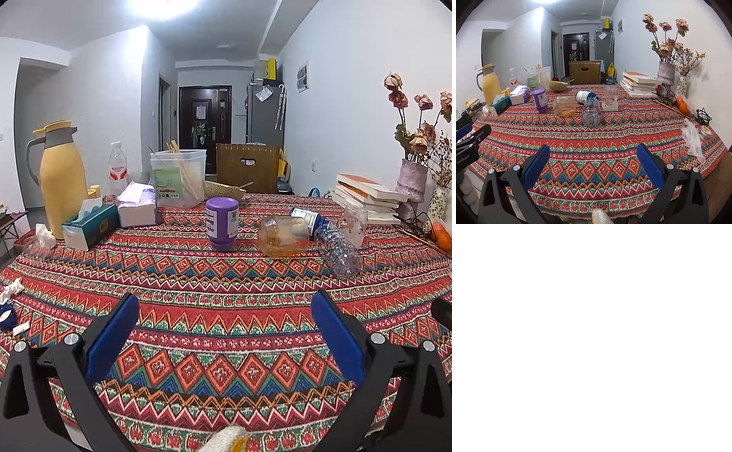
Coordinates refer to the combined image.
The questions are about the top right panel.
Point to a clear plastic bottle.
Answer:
[591, 112]

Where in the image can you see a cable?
[703, 117]

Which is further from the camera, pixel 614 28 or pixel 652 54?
pixel 614 28

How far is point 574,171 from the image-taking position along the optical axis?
0.209 meters

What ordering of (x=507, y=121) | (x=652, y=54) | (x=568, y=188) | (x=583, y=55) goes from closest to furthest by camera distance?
(x=568, y=188) < (x=507, y=121) < (x=652, y=54) < (x=583, y=55)

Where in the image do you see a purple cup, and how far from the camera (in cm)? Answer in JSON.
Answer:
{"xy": [540, 100], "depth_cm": 39.5}

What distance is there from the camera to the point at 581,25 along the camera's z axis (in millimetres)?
3442

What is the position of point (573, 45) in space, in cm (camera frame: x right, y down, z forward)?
(-87.6, -306.8, 395.3)

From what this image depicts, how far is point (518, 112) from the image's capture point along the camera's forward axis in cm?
43.6

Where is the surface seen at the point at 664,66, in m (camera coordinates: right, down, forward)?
(0.449, -0.304, 0.511)

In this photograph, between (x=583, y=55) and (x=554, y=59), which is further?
(x=583, y=55)

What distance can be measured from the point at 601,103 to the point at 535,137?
329mm

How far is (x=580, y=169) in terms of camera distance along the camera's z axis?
0.711 ft

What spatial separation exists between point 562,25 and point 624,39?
341.7 centimetres

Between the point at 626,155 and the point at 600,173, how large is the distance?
0.080m

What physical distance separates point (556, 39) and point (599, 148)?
14.437ft

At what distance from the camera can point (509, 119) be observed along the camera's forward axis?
388 millimetres

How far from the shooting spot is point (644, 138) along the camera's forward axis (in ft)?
0.965

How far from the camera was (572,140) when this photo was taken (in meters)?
0.296

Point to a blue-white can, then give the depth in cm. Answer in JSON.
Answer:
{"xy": [584, 96], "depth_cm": 45.4}

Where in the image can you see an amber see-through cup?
[564, 105]

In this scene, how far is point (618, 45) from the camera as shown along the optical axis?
6.974 feet

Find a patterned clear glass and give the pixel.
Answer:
[610,100]
